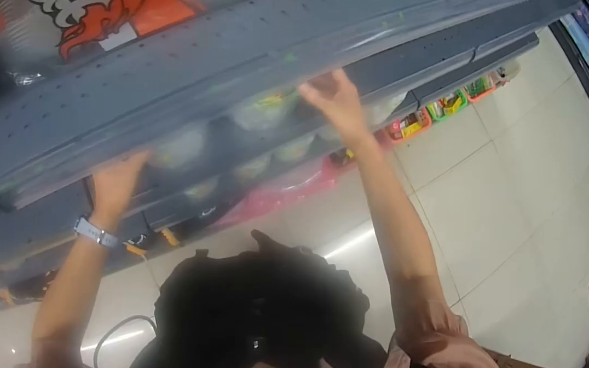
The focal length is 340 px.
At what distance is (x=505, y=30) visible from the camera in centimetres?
79.1

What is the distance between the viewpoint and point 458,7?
366 millimetres

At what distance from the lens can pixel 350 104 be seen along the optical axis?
18.29 inches

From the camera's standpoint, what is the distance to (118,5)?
22.2cm

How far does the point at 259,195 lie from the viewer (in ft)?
3.817

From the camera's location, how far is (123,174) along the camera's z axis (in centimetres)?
39.4

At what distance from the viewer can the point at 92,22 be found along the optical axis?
22.3cm

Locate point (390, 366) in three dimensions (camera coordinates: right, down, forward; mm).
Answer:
(80, 145, 233)

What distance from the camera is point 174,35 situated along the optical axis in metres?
0.300

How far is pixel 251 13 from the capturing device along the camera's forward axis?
315 millimetres
